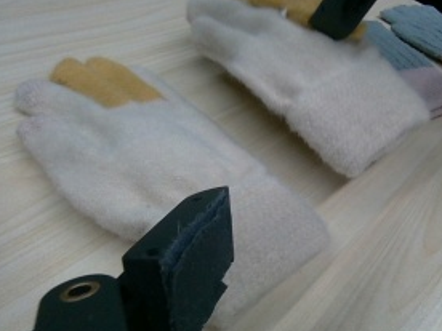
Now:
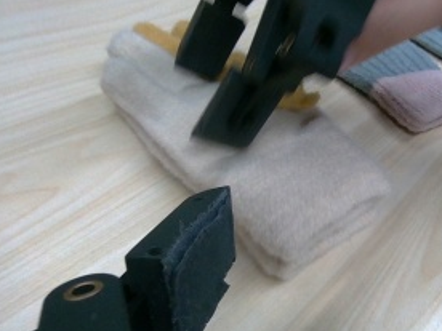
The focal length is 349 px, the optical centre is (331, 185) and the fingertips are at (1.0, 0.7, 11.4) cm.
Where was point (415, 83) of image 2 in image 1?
[410, 79]
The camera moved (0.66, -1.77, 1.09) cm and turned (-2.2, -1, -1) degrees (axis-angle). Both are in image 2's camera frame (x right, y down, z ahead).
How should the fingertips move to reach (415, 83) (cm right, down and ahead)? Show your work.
Same point in image 1: (410, 79)
Lens distortion: small
Corrected for the turn = (410, 79) rotated by (2.2, 1, 1) degrees = (419, 65)
Parallax in y = 65 - 83 = -18 px
Pixels from centre = 65 - 185 = -120 px
Depth = (focal length * move down - pixels from centre * move ahead) / parallax = (349 * (-1.77) - (-120) * 1.09) / (-18) = (-617.73 - (-130.8)) / (-18) = -486.93 / (-18) = 27.1 cm
Right of the camera = (x - centre x) * depth / focal length = (415 - 331) * 27.1 / 349 = 6.5 cm
Down from the camera = (y - centre y) * depth / focal length = (83 - 185) * 27.1 / 349 = -7.9 cm
Offset = (right, down, depth) - fingertips = (6.5, -7.9, 27.1) - (1.0, 0.7, 11.4) = (5.5, -8.6, 15.7) cm
If I closed now, would that point be between the fingertips? no
